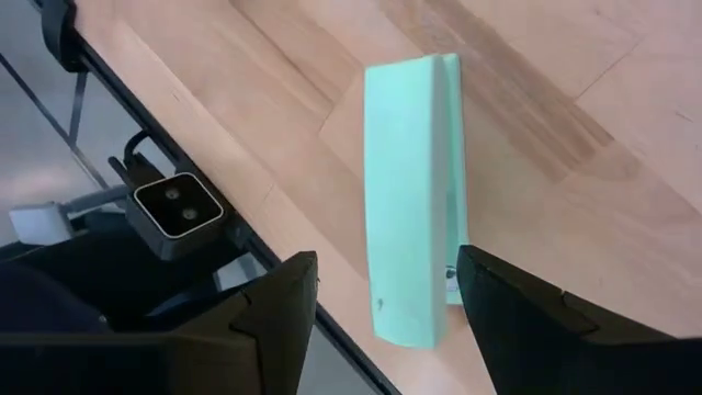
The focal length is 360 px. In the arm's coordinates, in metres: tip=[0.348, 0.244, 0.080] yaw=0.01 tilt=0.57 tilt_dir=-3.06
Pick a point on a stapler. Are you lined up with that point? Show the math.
Stapler: at (415, 192)
Spot straight below the gripper: (422, 226)
Error right in the image ≈ -0.004 m
Error up in the image ≈ 0.011 m
Image right, in the arm's axes = (cos(yaw), sin(yaw)) = (cos(0.01), sin(0.01)) = (1.000, 0.010)
Image up, in the arm's axes = (-sin(yaw), cos(yaw)) = (-0.010, 1.000)
Move = error right · image right + error up · image up = -0.004 · (1.000, 0.010) + 0.011 · (-0.010, 1.000) = (-0.004, 0.011) m
Goal = tip + move = (0.348, 0.244) + (-0.004, 0.011) = (0.344, 0.255) m
Distance to move = √((-0.004)² + 0.011²) = 0.012 m
Lined up (within 0.02 m)? 0.012 < 0.02, so yes
